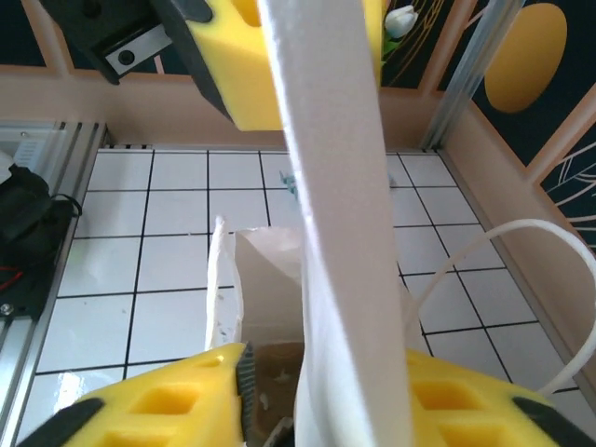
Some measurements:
dist the surface at (281,152) to the surface at (189,434)?
They're about 0.713 metres apart.
For this photo, is the surface at (189,434) or the surface at (562,345) closer to the camera?
That's the surface at (189,434).
What's the distance from my viewpoint to the surface at (458,52)?
Roughly 0.722 metres from the viewpoint.
What distance separates the surface at (547,130) from the surface at (458,52)?
0.245 metres or so.
